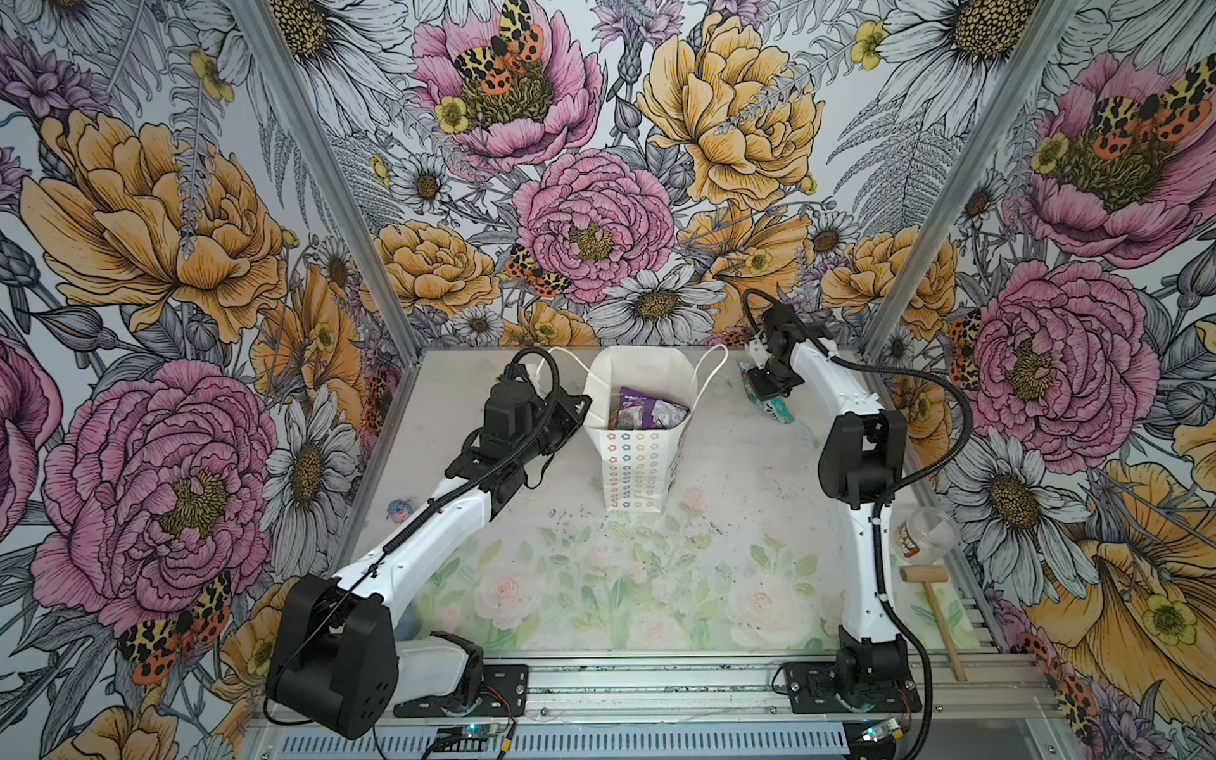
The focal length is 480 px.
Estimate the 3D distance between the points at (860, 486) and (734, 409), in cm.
48.7
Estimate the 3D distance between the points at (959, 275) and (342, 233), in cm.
124.0
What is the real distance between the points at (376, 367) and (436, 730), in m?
0.748
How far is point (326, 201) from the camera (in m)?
0.922
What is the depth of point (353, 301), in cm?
101.7
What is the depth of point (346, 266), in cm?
99.4
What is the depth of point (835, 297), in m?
1.163
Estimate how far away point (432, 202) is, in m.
0.972
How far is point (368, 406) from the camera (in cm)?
107.9
